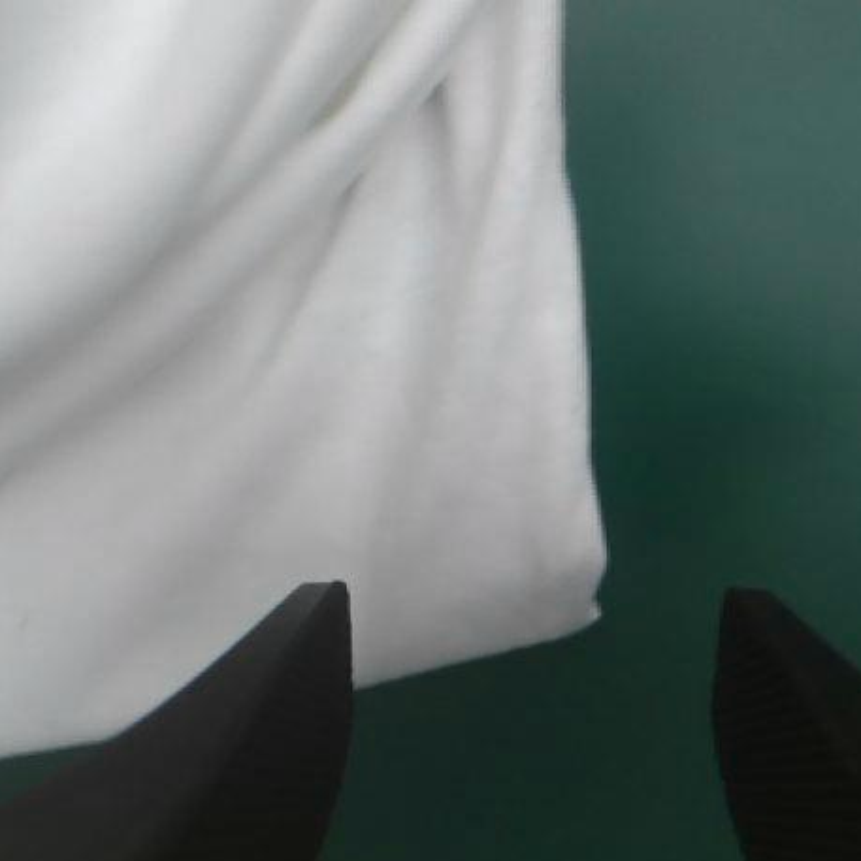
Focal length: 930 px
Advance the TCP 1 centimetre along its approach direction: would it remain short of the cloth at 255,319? yes
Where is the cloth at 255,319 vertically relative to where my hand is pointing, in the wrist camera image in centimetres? up by 3.6 centimetres
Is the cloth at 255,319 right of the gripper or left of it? left
